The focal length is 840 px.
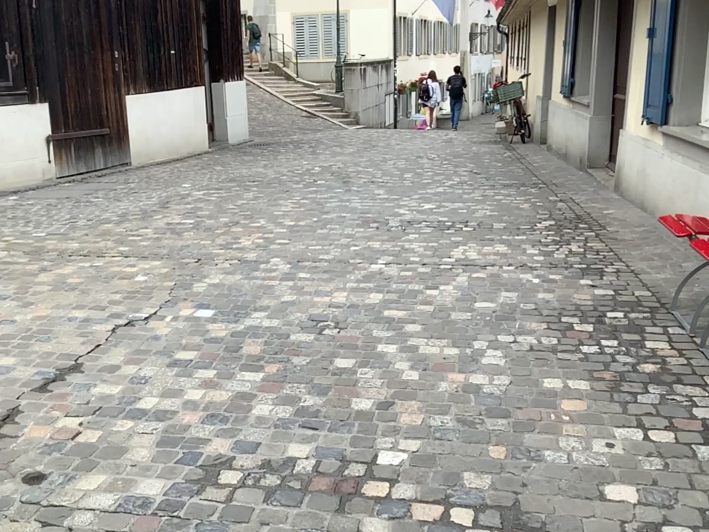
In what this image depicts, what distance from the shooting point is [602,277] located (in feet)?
15.8

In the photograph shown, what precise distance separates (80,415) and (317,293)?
1.79 meters

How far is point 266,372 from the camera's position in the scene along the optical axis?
346cm

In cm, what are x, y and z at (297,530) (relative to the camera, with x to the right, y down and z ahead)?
(-16, 74, 231)

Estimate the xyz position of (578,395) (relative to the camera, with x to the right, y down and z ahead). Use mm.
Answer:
(837, 487, 3177)

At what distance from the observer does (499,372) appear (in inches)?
135

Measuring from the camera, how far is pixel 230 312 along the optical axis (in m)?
4.26

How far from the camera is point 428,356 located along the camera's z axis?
11.9 ft

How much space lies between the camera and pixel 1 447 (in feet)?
9.16

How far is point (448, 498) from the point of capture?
2.47 metres

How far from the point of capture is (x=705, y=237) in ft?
12.7

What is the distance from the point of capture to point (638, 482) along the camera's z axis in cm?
255

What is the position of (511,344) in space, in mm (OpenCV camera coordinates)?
(691, 347, 3738)
